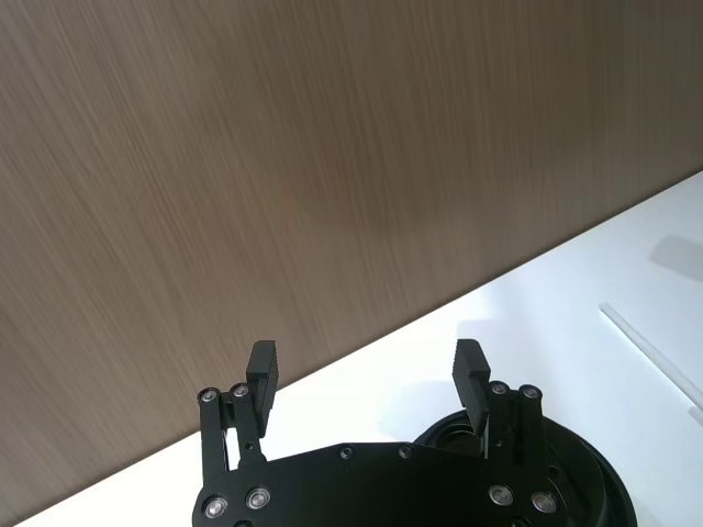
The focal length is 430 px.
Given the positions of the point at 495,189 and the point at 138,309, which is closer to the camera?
the point at 138,309

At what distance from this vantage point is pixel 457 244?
18.10 inches

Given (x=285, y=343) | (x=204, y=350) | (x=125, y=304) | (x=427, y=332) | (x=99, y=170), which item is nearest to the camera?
(x=99, y=170)

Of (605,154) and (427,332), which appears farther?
(605,154)

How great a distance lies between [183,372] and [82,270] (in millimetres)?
118

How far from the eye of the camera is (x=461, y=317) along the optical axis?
0.438 metres

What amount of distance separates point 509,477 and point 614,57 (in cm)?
51.8

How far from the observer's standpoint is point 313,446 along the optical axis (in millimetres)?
341

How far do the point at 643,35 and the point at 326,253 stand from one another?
0.438m

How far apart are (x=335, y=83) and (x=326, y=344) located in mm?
238

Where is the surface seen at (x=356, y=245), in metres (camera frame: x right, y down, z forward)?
(0.006, -0.019, 0.408)

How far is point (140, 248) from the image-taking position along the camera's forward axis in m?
0.329

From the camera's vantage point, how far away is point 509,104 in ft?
1.423

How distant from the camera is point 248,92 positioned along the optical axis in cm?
32.8

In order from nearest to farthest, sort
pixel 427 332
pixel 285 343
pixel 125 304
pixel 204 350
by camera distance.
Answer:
1. pixel 125 304
2. pixel 204 350
3. pixel 285 343
4. pixel 427 332

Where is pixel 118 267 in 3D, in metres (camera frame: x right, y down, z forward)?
(-0.176, 0.001, 0.326)

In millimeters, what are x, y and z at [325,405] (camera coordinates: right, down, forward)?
(-22, 122, 378)

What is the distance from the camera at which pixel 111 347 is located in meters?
0.341

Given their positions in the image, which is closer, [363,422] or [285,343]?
[363,422]

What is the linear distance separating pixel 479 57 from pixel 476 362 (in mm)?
340

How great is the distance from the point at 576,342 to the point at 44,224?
0.422 meters

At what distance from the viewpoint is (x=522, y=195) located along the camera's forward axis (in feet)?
1.566

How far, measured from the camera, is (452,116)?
16.16 inches
